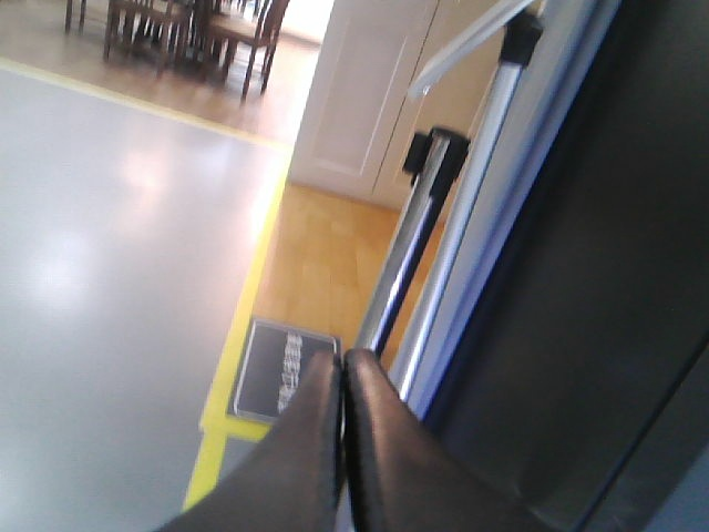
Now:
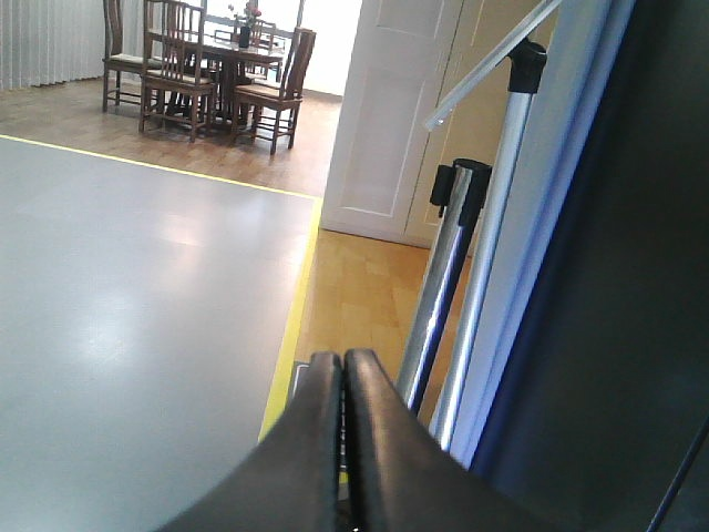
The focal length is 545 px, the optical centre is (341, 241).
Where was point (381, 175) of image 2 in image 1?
[354, 131]
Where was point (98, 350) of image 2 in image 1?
[45, 290]
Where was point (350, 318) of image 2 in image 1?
[311, 275]
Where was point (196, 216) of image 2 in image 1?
[159, 157]
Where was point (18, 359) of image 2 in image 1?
out of view
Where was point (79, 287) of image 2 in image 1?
[28, 222]
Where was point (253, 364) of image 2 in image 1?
[208, 315]
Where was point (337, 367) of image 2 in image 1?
on the gripper
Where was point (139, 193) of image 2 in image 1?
[98, 126]
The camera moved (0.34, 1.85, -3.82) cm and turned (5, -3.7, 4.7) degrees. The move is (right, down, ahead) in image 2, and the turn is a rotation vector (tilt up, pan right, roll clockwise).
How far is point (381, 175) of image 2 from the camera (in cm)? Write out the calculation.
In image 1: (354, 131)
Lens distortion: small
Corrected for the turn = (354, 131) rotated by (-5, 3.7, -4.7) degrees = (382, 177)
Disparity in y = 177 − 175 = 2 px, too small to triangulate
Depth by eye ≈ 284.8 cm
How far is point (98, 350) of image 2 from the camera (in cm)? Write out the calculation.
In image 1: (45, 290)
Lens distortion: small
Corrected for the turn = (45, 290) rotated by (-5, 3.7, -4.7) degrees = (92, 358)
Disparity in y = 358 − 350 = 8 px, too small to triangulate
Depth by eye ≈ 166.6 cm
